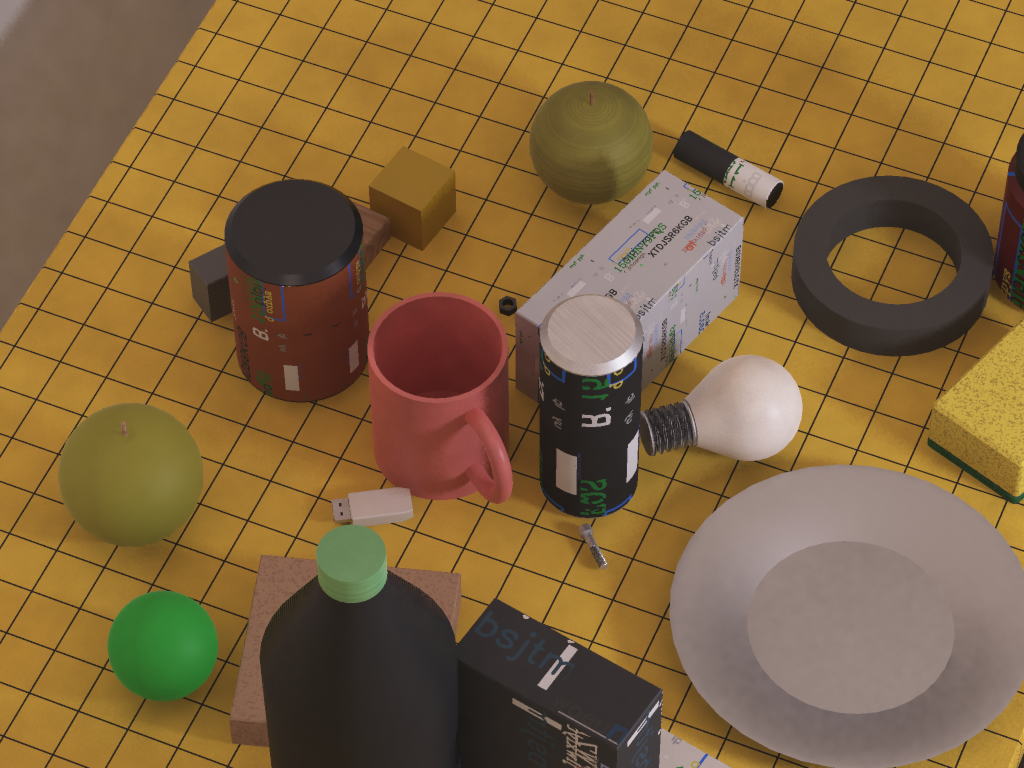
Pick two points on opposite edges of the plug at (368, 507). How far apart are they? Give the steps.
Physical size ≈ 4.2 cm
Edge pixels: (333, 512), (411, 503)
Size in the image = sqrt((411 - 333)^2 + (512 - 503)^2) = 79 px
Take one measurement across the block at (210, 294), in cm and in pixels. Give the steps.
Physical size ≈ 3.8 cm
Edge pixels: (206, 253), (214, 320)
Size in the image = sqrt((214 - 206)^2 + (320 - 253)^2) = 67 px
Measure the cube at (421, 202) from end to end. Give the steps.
Physical size ≈ 4.8 cm
Edge pixels: (383, 170), (446, 222)
Size in the image = sqrt((446 - 383)^2 + (222 - 170)^2) = 82 px
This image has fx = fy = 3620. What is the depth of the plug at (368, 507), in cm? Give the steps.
Depth = focal length * physical size / size in the image = 3620 * 4.2 / 79 = 192.5 cm
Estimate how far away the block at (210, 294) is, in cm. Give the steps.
Depth = focal length * physical size / size in the image = 3620 * 3.8 / 67 = 205.3 cm
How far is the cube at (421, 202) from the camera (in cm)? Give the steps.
Depth = focal length * physical size / size in the image = 3620 * 4.8 / 82 = 211.9 cm
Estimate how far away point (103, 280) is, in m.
2.042
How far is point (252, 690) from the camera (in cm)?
184.6
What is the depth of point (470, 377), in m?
1.972
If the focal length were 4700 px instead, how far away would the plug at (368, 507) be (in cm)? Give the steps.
Depth = focal length * physical size / size in the image = 4700 * 4.2 / 79 = 249.9 cm
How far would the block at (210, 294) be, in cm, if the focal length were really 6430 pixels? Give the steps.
Depth = focal length * physical size / size in the image = 6430 * 3.8 / 67 = 364.7 cm
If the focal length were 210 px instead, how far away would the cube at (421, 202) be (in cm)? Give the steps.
Depth = focal length * physical size / size in the image = 210 * 4.8 / 82 = 12.3 cm
